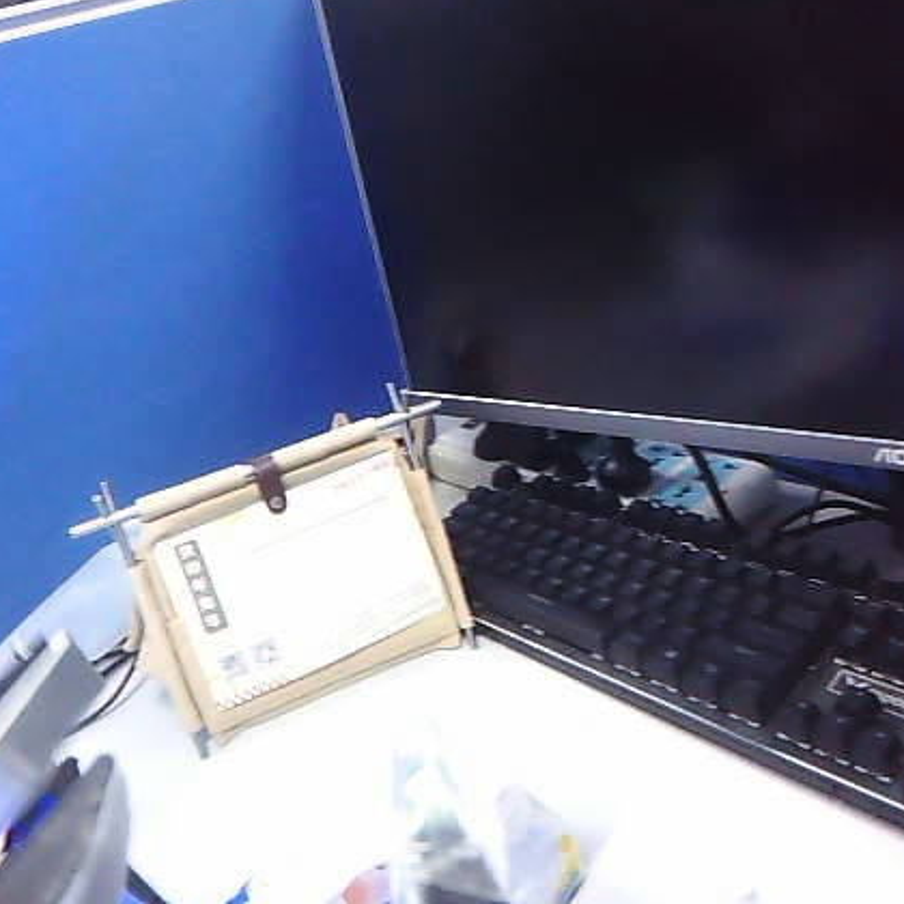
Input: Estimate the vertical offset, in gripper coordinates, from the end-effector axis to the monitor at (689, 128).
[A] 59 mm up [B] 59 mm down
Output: B
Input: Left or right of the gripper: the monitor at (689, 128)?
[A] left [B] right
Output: B
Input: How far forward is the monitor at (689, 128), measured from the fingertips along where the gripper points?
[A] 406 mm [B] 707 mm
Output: A
